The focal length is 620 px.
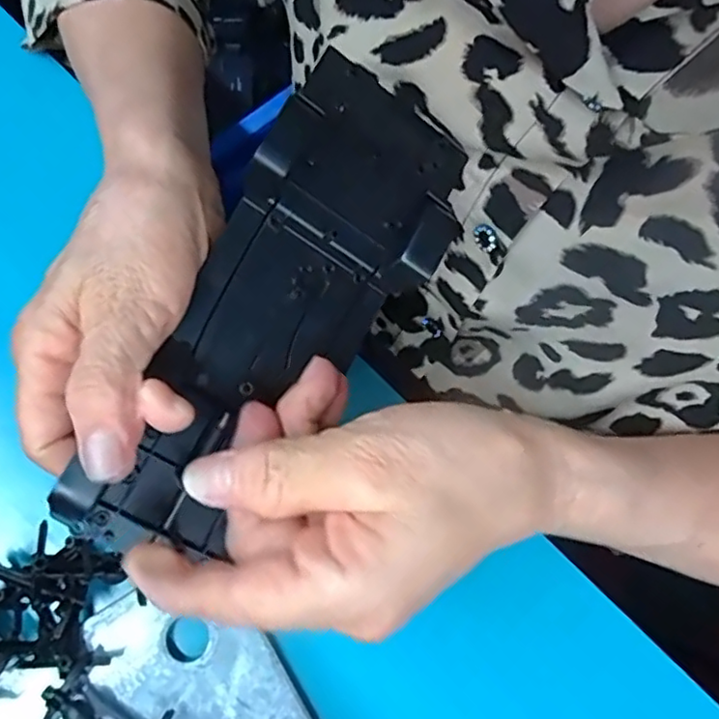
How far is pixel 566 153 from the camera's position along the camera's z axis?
0.220 m

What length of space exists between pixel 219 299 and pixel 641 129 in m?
0.148

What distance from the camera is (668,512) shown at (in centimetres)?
21.9

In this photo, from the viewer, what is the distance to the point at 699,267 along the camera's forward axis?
219 mm

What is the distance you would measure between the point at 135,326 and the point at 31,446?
0.059 m

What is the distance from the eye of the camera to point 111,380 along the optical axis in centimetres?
17.8

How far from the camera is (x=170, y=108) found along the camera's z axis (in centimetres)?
23.0

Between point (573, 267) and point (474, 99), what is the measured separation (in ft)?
0.240

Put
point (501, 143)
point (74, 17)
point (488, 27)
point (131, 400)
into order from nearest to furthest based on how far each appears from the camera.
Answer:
point (131, 400) → point (488, 27) → point (501, 143) → point (74, 17)

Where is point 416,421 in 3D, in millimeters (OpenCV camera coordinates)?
(16, 18, 187)

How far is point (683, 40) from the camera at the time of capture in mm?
182

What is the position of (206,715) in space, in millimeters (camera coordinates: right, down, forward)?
(-62, 144, 249)

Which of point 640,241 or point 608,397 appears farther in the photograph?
point 608,397

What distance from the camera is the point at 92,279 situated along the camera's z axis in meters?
0.190

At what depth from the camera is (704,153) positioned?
0.669 ft

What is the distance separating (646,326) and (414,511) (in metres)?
0.130

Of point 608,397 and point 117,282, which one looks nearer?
point 117,282

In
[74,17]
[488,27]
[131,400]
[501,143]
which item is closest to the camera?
[131,400]

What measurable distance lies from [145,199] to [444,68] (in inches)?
4.66

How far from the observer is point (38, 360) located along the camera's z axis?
0.194 m

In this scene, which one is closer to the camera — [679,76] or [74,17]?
[679,76]

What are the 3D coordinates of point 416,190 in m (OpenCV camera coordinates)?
(0.022, -0.068, 0.249)

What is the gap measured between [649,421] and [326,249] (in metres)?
0.162
